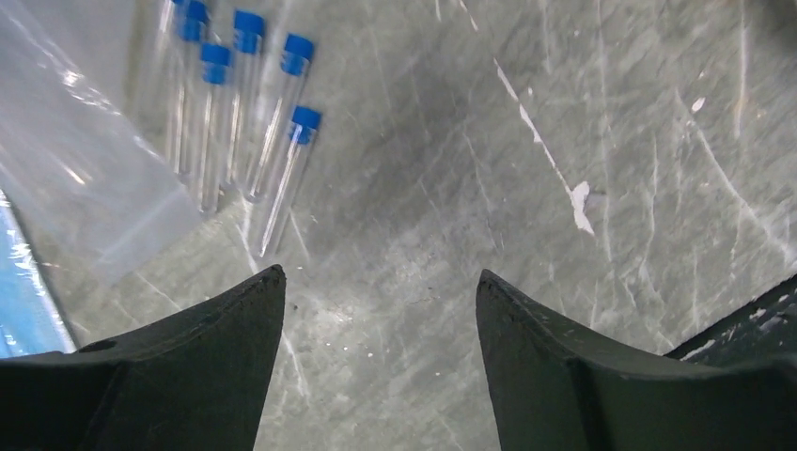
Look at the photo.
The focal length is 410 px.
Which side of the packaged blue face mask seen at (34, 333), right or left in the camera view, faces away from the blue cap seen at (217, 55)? Left
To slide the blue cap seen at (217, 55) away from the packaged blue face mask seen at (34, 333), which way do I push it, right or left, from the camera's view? Right
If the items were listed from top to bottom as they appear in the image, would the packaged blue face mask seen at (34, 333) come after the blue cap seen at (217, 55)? Yes
